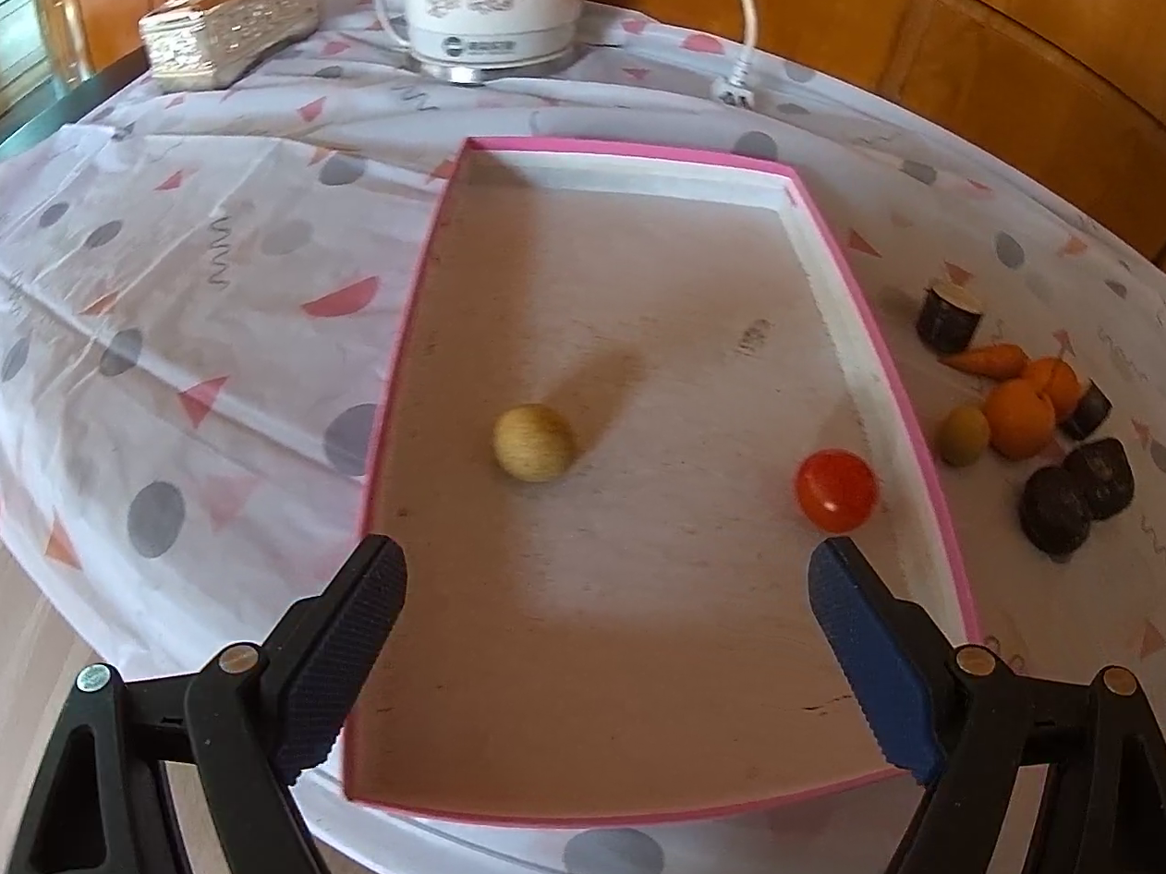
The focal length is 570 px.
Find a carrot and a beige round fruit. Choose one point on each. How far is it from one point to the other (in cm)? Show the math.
Carrot: pixel (987, 360), depth ≈ 26.4 cm
Beige round fruit: pixel (531, 443), depth ≈ 17.9 cm
Difference in the image plane ≈ 23.7 cm
Depth difference = 26.4 − 17.9 = 8.5 cm
Straight-line distance = √(difference in the image plane² + depth difference²) = √(23.7² + 8.5²) = 25.2 cm
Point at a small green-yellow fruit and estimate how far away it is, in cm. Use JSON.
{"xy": [964, 434], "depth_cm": 21.9}
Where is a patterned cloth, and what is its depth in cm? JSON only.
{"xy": [151, 294], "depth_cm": 23.0}
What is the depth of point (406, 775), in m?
0.128
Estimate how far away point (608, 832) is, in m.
0.131
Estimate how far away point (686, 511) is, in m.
0.194
